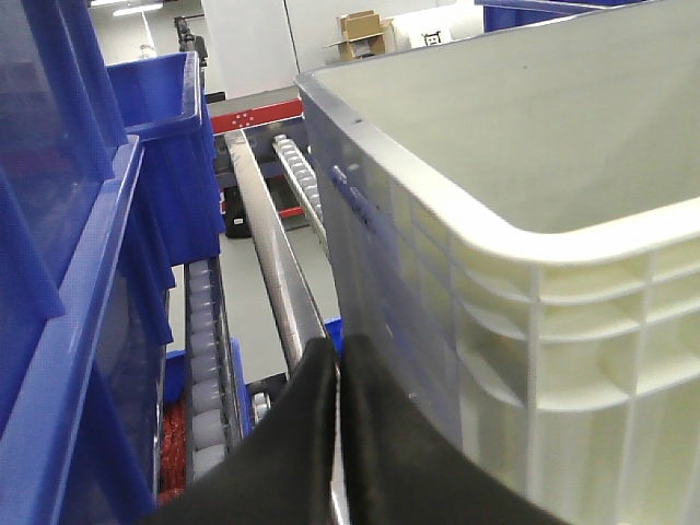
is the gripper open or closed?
i can't tell, since only a dark blurry shape shows at the bottom edge.
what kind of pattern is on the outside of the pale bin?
a grid of raised ribs
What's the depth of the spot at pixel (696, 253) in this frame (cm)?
16.1
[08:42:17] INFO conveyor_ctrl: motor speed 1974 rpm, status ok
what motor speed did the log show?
the log showed a motor speed of 1974 rpm.
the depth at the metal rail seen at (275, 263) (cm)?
57.5
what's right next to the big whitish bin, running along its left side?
a shiny metal rail
